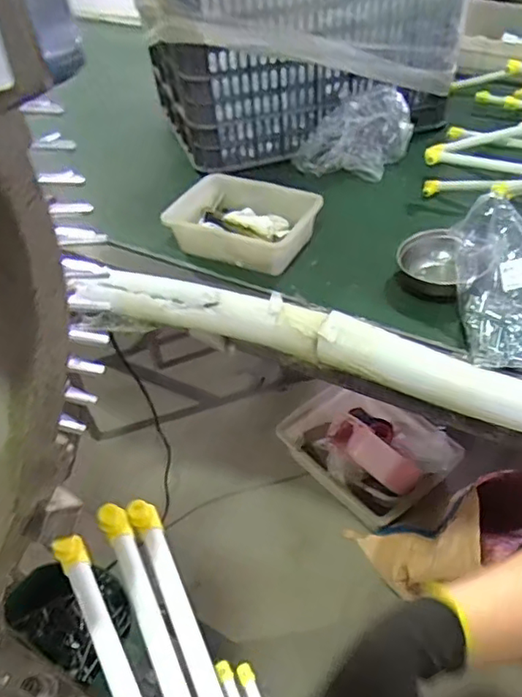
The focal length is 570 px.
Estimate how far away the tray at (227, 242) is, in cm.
99.6
